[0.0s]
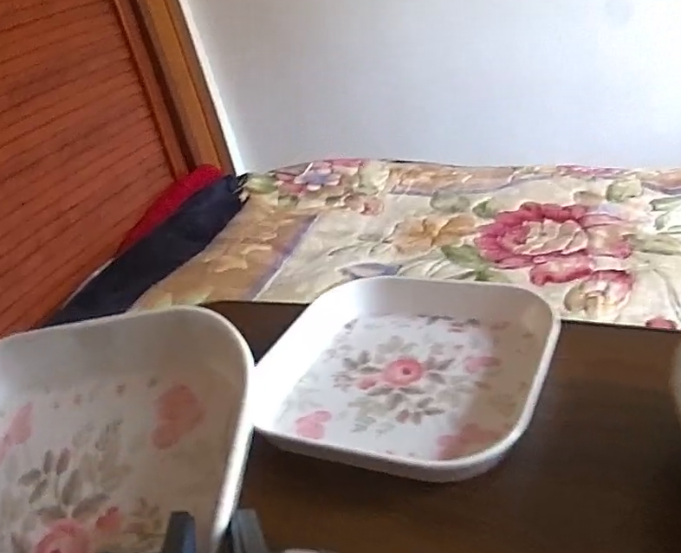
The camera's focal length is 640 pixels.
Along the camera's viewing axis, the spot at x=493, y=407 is 29.6 cm out.
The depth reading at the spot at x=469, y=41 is 188.8 cm.
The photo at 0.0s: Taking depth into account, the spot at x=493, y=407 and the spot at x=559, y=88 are 180.0 cm apart.
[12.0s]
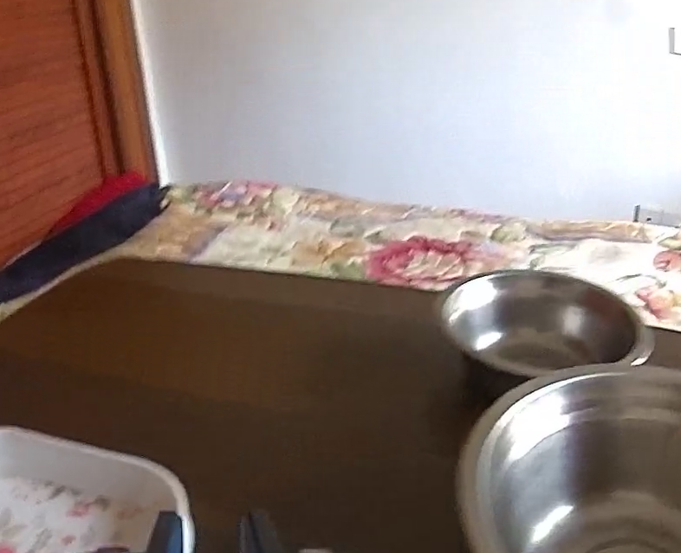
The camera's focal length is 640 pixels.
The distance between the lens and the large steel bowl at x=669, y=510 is 26.5 cm.
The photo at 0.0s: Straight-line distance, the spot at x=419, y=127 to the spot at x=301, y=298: 130.2 cm.
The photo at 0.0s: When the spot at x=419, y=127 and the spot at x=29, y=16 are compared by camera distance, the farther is the spot at x=419, y=127.
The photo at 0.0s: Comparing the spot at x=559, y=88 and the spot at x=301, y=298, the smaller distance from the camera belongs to the spot at x=301, y=298.
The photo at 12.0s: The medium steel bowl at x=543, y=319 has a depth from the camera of 40.2 cm.
